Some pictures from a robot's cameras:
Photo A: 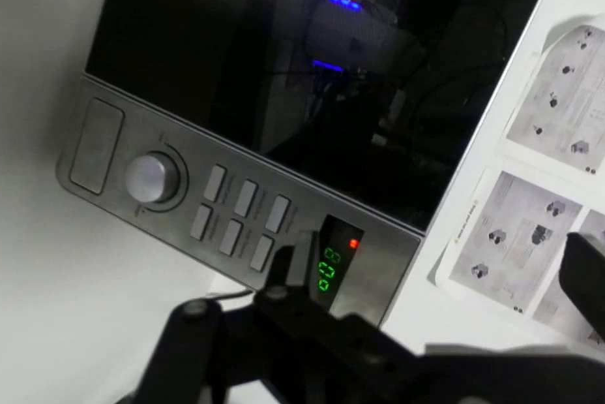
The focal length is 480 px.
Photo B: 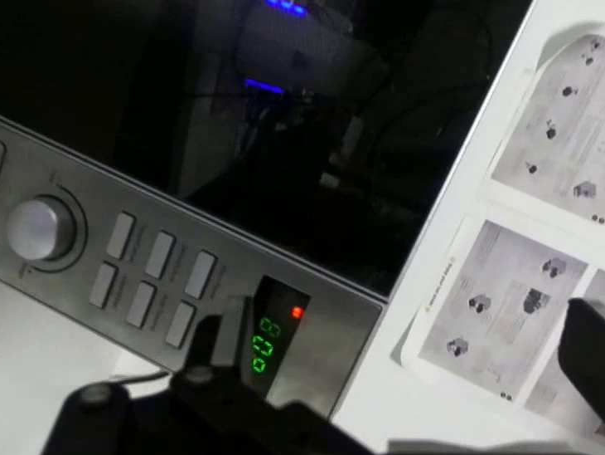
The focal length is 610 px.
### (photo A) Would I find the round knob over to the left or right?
left

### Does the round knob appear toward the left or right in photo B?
left

